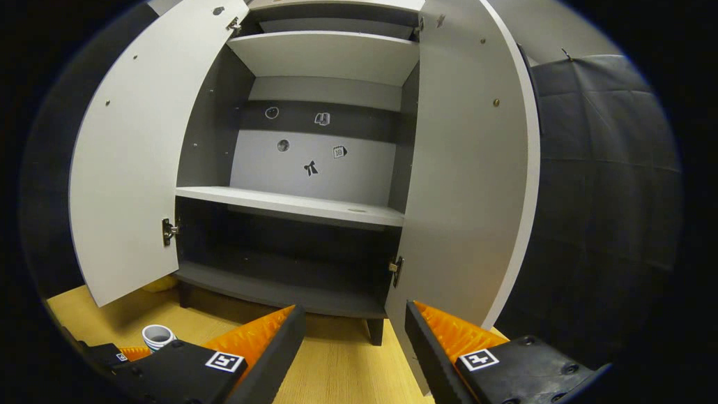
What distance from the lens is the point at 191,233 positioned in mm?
432

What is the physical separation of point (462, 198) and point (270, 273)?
498mm

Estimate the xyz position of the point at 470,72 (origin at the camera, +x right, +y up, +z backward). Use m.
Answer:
(0.127, 0.166, -0.189)

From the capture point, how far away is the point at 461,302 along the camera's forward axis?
18.2cm

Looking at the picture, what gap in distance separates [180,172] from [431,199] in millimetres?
496

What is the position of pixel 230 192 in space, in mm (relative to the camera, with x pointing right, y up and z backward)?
(-275, 24, -421)

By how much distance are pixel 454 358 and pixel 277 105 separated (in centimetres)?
73.5

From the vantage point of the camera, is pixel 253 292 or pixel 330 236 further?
pixel 330 236

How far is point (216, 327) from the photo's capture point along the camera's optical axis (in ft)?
1.34

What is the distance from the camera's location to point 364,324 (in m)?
0.52

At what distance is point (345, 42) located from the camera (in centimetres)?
40.9

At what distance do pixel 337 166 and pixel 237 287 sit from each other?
0.45 m

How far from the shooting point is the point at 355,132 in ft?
2.03

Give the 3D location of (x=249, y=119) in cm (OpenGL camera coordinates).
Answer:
(-34.2, 29.6, -59.5)

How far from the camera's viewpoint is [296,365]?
33.5 centimetres

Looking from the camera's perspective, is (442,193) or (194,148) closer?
(442,193)

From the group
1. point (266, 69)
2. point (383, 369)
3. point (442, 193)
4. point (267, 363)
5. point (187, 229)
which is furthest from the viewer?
point (266, 69)

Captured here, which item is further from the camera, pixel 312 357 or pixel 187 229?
pixel 187 229

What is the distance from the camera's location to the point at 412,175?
14.84 inches

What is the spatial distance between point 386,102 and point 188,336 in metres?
0.93

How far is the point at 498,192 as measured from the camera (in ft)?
0.52

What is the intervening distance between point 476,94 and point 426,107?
15.4 cm

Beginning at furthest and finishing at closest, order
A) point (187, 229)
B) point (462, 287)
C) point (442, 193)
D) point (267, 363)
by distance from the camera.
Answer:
1. point (187, 229)
2. point (442, 193)
3. point (462, 287)
4. point (267, 363)
